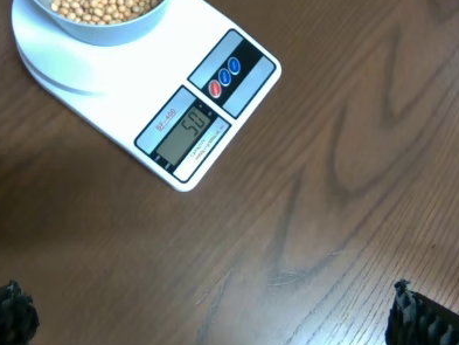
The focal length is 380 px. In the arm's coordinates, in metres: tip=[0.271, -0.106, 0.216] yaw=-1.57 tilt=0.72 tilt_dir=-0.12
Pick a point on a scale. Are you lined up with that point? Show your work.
Scale: at (168, 90)
Spot straight below the gripper: (182, 287)
Offset right in the image ≈ -0.019 m
Offset up in the image ≈ 0.162 m
Image right, in the arm's axes = (cos(yaw), sin(yaw)) = (cos(-1.57), sin(-1.57)) = (0.001, -1.000)
Image up, in the arm's axes = (-sin(yaw), cos(yaw)) = (1.000, 0.001)
Move = offset right * image right + offset up * image up = -0.019 * (0.001, -1.000) + 0.162 * (1.000, 0.001) = (0.162, 0.019) m
Goal = tip + move = (0.271, -0.106) + (0.162, 0.019) = (0.433, -0.087) m
Distance to move = sqrt(0.162^2 + 0.019^2) = 0.163 m
Lined up (within 0.02 m)? 0.163 >= 0.02, so no
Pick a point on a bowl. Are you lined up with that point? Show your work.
Bowl: at (111, 35)
Spot straight below the gripper: (182, 287)
Offset right in the image ≈ -0.062 m
Offset up in the image ≈ 0.181 m
Image right, in the arm's axes = (cos(yaw), sin(yaw)) = (cos(-1.57), sin(-1.57)) = (0.001, -1.000)
Image up, in the arm's axes = (-sin(yaw), cos(yaw)) = (1.000, 0.001)
Move = offset right * image right + offset up * image up = -0.062 * (0.001, -1.000) + 0.181 * (1.000, 0.001) = (0.181, 0.062) m
Goal = tip + move = (0.271, -0.106) + (0.181, 0.062) = (0.452, -0.044) m
Distance to move = sqrt(0.181^2 + 0.062^2) = 0.191 m
Lined up (within 0.02 m)? 0.191 >= 0.02, so no
